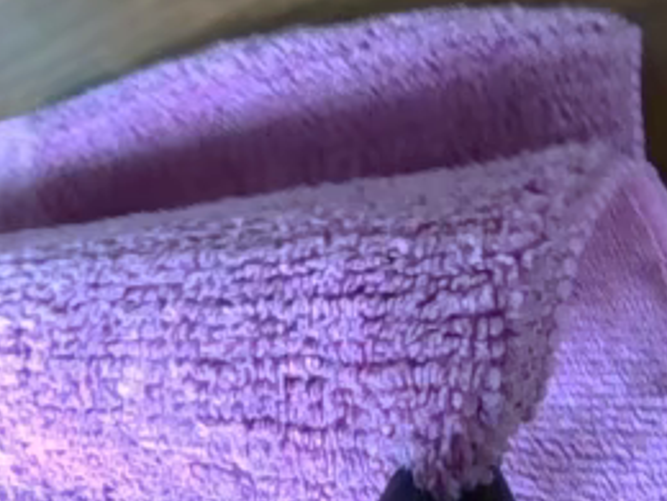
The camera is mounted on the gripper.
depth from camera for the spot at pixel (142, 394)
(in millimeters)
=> Maybe 135 mm.
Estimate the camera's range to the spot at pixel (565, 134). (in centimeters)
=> 13.7 cm or so.
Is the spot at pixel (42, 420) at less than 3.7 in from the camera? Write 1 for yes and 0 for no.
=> 0
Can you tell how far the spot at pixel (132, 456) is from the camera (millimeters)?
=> Approximately 142 mm.
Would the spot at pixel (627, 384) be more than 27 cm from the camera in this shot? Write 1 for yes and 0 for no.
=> 0
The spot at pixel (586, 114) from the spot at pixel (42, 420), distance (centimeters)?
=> Approximately 10.8 cm.
